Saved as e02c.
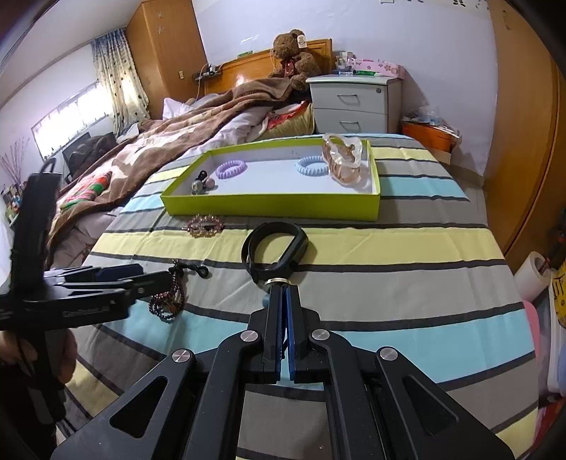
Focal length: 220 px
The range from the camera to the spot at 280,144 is 32.4cm.
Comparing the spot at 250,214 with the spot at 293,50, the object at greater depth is the spot at 293,50.
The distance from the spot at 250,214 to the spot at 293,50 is 121.9cm.
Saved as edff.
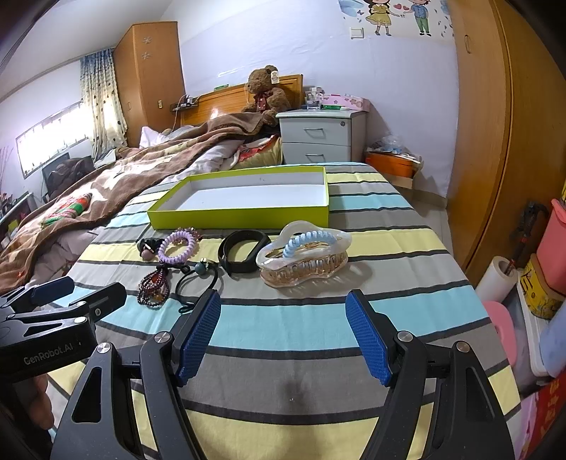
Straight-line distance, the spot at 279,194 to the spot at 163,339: 31.0cm.
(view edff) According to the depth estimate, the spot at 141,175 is 73.8cm from the camera.
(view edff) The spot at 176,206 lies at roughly 36.4cm from the camera.
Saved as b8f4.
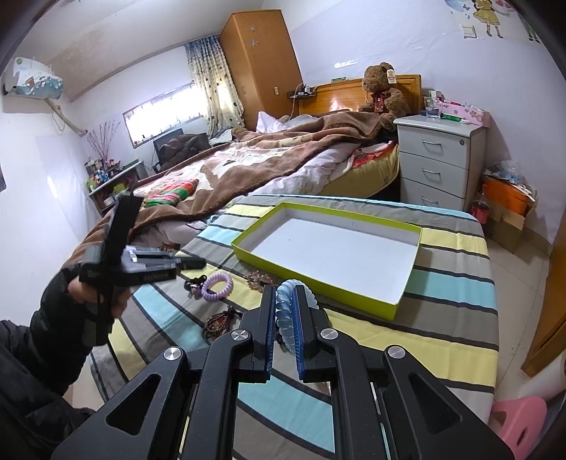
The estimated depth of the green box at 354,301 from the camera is 23.3cm.
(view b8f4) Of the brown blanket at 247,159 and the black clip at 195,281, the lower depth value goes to the black clip.
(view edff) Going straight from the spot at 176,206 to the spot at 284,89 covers 132.5cm.
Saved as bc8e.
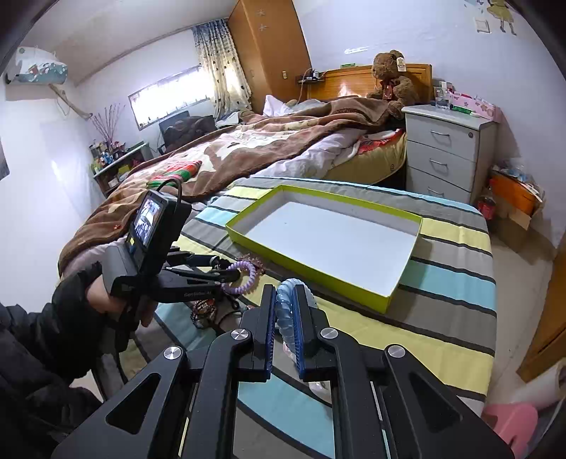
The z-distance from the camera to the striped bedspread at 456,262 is 22.1cm.
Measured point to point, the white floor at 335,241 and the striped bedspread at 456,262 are 18.2cm apart.
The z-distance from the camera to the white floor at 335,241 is 31.1cm.
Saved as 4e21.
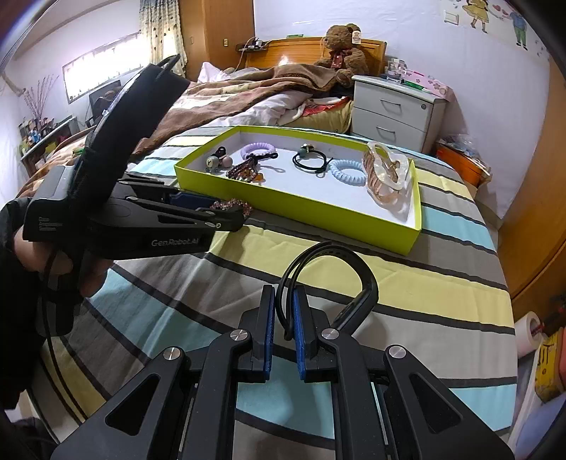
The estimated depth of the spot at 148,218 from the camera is 10.1cm.
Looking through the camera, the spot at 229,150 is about 31.8cm away.
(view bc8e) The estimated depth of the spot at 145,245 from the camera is 17.6cm.
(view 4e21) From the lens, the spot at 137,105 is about 7.2cm away.
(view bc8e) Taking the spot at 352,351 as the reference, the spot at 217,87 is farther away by 212.0cm.
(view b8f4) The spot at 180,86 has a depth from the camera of 214.4cm.
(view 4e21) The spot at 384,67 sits 88.9cm from the camera.
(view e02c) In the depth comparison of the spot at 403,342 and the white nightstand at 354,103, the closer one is the spot at 403,342.
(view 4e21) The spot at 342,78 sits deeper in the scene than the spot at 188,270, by 66.5cm.
